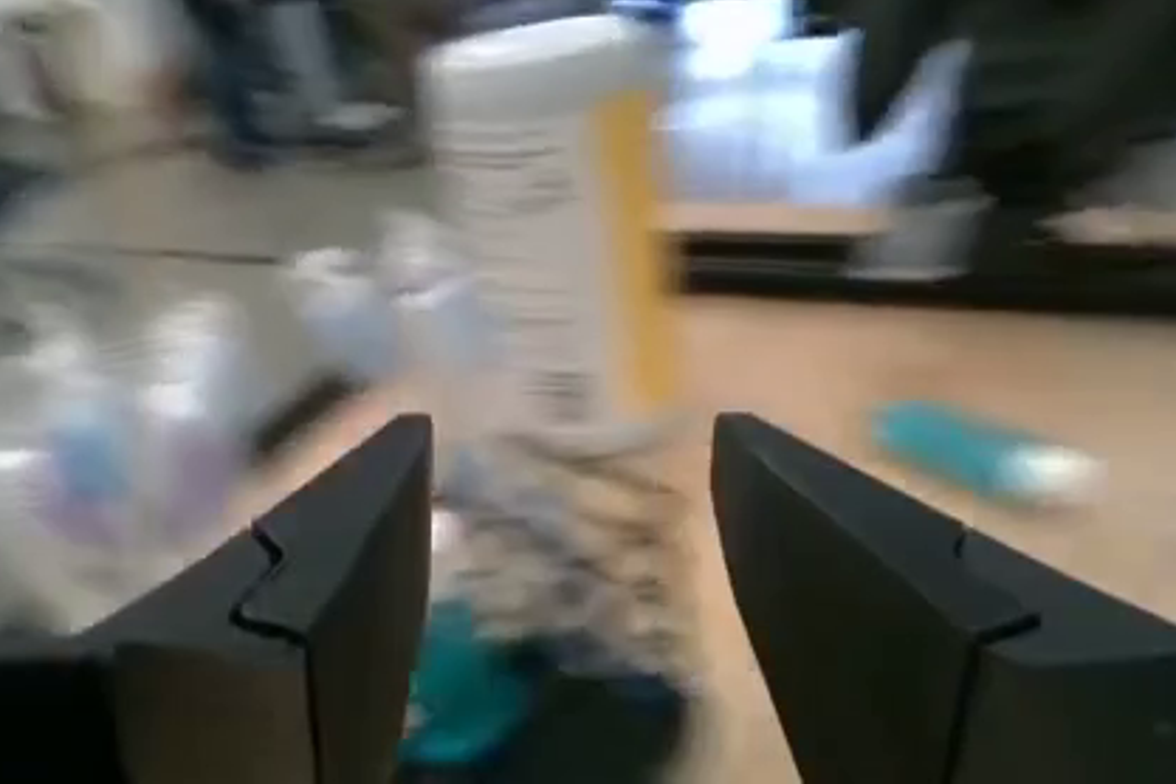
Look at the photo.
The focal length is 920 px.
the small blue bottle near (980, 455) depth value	15.9 inches
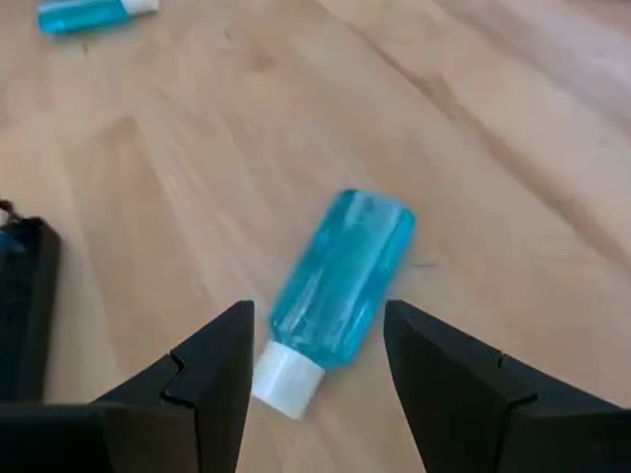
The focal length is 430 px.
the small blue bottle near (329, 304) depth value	6.0 inches
